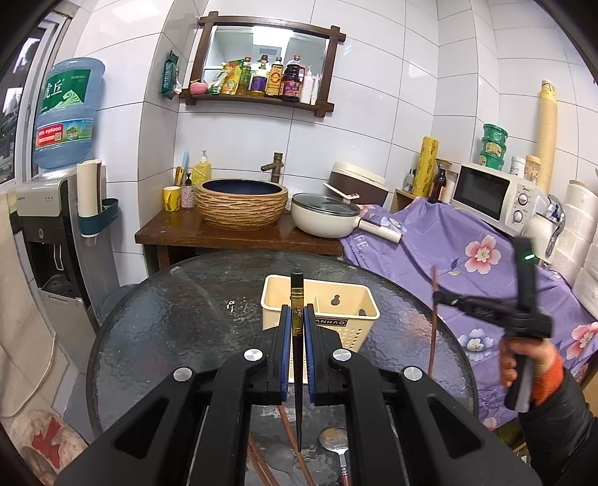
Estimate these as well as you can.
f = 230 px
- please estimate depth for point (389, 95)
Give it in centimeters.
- Estimated at 104.2 cm.
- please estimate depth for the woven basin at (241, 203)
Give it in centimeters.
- Estimated at 76.0 cm.
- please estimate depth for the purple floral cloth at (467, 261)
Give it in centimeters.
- Estimated at 73.2 cm.
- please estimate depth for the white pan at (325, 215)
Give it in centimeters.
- Estimated at 81.8 cm.
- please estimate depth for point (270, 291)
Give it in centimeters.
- Estimated at 30.7 cm.
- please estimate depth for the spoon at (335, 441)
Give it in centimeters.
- Estimated at 22.9 cm.
